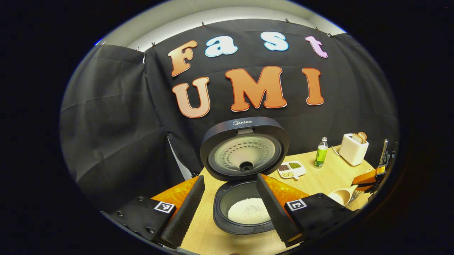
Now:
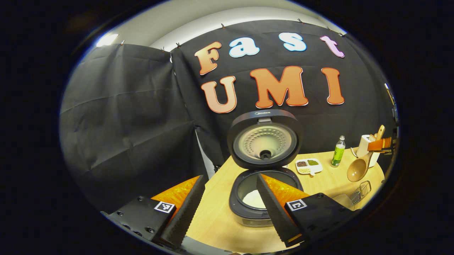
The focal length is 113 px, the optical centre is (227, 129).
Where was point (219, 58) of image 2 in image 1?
[193, 57]
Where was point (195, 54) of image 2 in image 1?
[169, 53]
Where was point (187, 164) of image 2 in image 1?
[163, 174]
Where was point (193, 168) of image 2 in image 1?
[170, 177]
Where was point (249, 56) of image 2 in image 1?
[225, 56]
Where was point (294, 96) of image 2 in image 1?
[272, 97]
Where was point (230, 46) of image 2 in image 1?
[207, 45]
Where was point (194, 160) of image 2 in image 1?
[169, 169]
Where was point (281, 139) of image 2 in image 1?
[263, 150]
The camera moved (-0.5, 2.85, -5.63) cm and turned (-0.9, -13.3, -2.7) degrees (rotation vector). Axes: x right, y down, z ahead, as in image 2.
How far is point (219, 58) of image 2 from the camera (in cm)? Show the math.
Match in image 1: (193, 57)
Lens distortion: too large to triangulate
Estimated depth ≈ 75.5 cm
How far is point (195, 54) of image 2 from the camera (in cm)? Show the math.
Match in image 1: (169, 53)
Lens distortion: too large to triangulate
Estimated depth ≈ 82.4 cm
